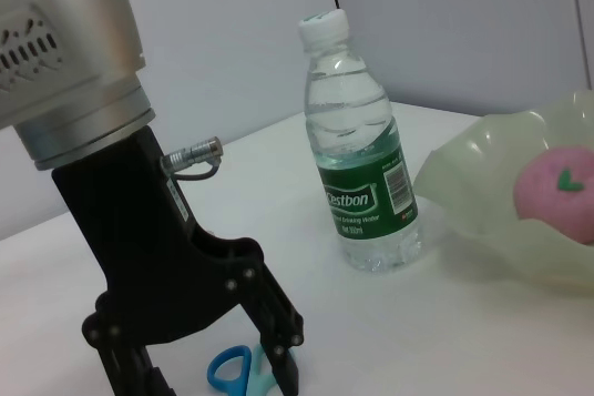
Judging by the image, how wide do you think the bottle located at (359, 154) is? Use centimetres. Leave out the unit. 5.8
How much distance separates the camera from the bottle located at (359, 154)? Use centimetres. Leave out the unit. 43.2
